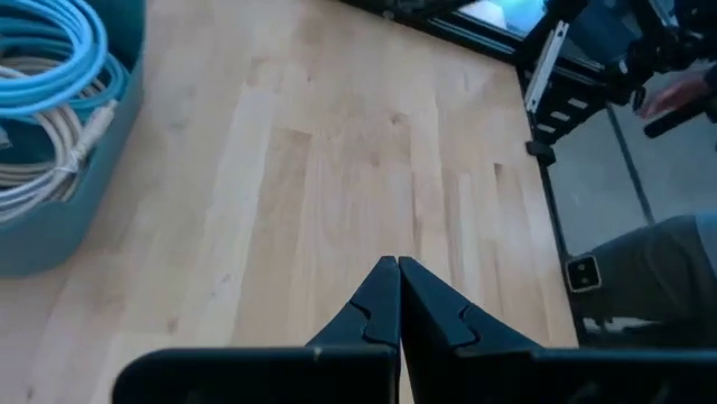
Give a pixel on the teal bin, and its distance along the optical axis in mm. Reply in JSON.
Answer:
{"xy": [77, 213], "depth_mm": 273}

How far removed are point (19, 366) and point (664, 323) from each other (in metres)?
0.655

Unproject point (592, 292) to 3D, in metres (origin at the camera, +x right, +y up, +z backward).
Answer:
(0.296, -0.111, -0.462)

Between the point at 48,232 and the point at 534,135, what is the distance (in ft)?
2.147

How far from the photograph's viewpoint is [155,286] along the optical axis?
32.6 centimetres

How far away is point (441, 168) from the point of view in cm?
51.3

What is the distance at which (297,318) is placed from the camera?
35.6cm

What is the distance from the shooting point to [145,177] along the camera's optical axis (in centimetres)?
36.4

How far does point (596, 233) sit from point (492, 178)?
1.746 meters

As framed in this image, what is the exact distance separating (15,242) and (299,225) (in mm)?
230

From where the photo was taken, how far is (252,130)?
43.3 centimetres

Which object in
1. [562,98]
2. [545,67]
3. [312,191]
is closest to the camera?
[312,191]

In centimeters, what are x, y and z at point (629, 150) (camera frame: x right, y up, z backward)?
(178.7, 36.7, -240.0)

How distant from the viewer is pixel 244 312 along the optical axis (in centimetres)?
34.3

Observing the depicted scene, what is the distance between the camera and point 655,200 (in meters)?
2.245

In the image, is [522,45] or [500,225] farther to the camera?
[522,45]

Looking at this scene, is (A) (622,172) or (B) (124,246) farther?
(A) (622,172)

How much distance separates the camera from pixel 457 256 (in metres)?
0.456
